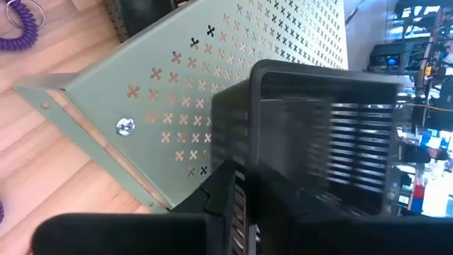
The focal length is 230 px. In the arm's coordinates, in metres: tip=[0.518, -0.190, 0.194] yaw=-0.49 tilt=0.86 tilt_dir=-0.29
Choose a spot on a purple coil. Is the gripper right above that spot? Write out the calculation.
Purple coil: at (19, 43)
Going straight down, the gripper lands at: (181, 148)
Error right in the image ≈ -0.049 m
Error up in the image ≈ 0.071 m
Image right, in the arm's axes = (cos(yaw), sin(yaw)) = (cos(-0.49), sin(-0.49)) = (0.882, -0.471)
Image up, in the arm's axes = (-sin(yaw), cos(yaw)) = (0.471, 0.882)
Move = error right * image right + error up * image up = -0.049 * (0.882, -0.471) + 0.071 * (0.471, 0.882) = (-0.010, 0.086) m
Goal = tip + move = (0.518, -0.190) + (-0.010, 0.086) = (0.508, -0.104) m
Length of the move = sqrt((-0.010)^2 + 0.086^2) = 0.087 m
Lined up (within 0.02 m)? 0.087 >= 0.02, so no
